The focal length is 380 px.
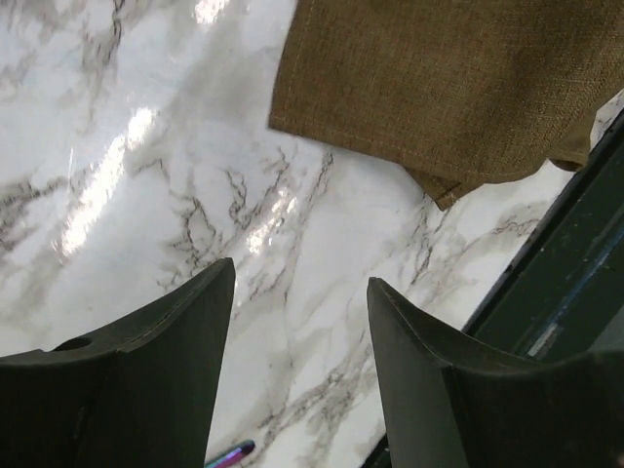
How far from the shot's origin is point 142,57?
18.5 centimetres

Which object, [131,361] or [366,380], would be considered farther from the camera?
[366,380]

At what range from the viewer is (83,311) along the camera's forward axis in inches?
8.38

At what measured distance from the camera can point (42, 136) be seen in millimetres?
183

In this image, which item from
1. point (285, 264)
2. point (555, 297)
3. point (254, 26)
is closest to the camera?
point (254, 26)

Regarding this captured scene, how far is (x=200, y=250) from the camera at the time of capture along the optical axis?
222 millimetres

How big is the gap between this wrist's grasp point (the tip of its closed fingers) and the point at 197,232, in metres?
0.095

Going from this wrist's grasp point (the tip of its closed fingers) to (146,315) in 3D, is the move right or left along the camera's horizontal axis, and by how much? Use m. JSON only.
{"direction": "left", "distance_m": 0.039}

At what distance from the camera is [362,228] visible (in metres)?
0.248

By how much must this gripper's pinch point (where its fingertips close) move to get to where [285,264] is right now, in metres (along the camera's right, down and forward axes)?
(-0.012, -0.002, 0.091)

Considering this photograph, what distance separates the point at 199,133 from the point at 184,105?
0.050 feet

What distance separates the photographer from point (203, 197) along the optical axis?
213 millimetres

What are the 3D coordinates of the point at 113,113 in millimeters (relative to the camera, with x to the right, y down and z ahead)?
(-100, -62, 189)

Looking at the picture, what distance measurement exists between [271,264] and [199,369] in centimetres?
12.8

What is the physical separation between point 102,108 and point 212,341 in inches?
5.36

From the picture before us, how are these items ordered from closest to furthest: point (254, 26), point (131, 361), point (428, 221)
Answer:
1. point (131, 361)
2. point (254, 26)
3. point (428, 221)

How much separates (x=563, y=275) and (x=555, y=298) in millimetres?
21

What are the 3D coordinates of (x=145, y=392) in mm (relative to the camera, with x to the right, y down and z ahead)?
(-34, 31, 77)

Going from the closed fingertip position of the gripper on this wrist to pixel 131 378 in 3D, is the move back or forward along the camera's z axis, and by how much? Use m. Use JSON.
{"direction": "back", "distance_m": 0.078}

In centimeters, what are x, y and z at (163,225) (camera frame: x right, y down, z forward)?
(-8.4, -0.7, 21.2)

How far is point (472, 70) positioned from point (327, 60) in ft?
0.252

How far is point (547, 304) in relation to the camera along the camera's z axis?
320 millimetres

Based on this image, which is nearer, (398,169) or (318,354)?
(398,169)

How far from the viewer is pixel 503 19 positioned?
189 millimetres

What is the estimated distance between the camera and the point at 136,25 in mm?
180

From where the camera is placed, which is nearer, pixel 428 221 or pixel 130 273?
pixel 130 273

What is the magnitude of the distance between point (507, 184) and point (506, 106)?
0.090 metres
